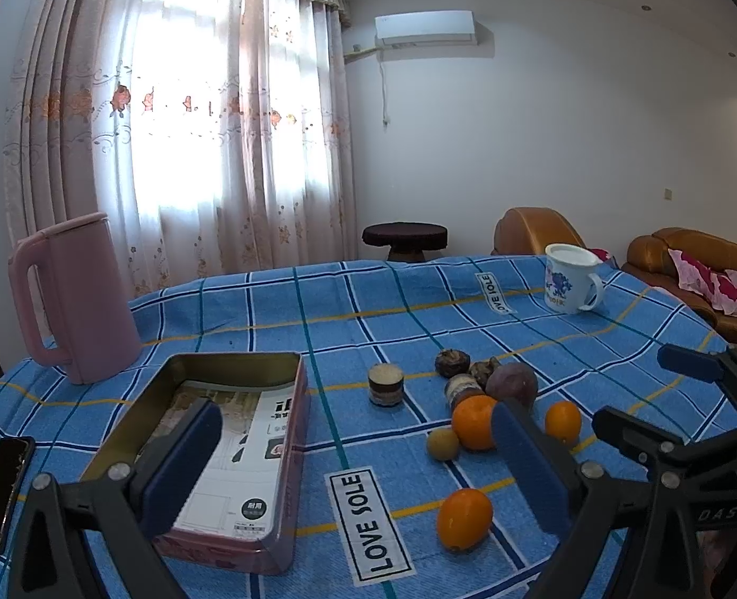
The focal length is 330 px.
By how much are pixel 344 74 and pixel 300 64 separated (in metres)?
0.564

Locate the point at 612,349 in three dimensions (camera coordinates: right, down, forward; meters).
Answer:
(0.341, 0.066, 0.354)

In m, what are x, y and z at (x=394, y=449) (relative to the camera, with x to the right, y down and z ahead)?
(0.022, 0.121, 0.241)

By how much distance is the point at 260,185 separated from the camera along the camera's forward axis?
150.1 cm

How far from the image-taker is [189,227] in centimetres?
114.2

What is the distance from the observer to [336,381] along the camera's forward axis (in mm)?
332

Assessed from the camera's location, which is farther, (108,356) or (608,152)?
(608,152)

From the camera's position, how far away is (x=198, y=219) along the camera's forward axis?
3.833ft

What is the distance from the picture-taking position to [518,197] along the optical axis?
2.309 m

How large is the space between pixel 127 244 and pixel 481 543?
1.168 m

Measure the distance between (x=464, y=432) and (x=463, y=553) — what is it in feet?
0.320

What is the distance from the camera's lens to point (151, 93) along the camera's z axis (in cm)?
80.7

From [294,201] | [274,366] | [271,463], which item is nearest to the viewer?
[271,463]

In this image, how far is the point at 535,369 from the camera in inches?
12.92

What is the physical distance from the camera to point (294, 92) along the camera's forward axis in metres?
1.684

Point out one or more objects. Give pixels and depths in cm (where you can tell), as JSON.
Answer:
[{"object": "pink kettle", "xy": [75, 296]}, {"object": "open pink tin box", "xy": [237, 445], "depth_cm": 23.9}]

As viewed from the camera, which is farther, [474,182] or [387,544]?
[474,182]

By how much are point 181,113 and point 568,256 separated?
4.461 ft
